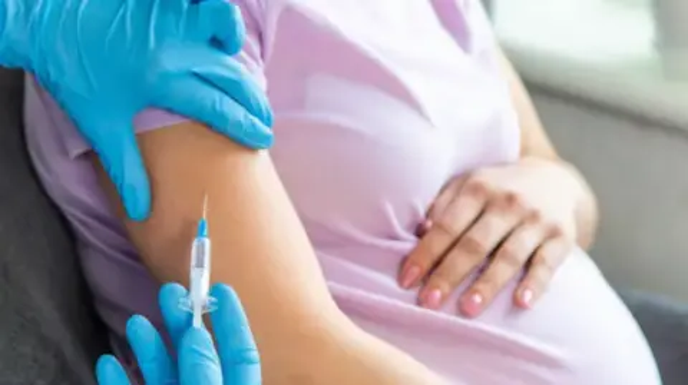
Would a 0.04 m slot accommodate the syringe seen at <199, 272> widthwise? yes
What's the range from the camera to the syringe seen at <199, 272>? about 1.26 m
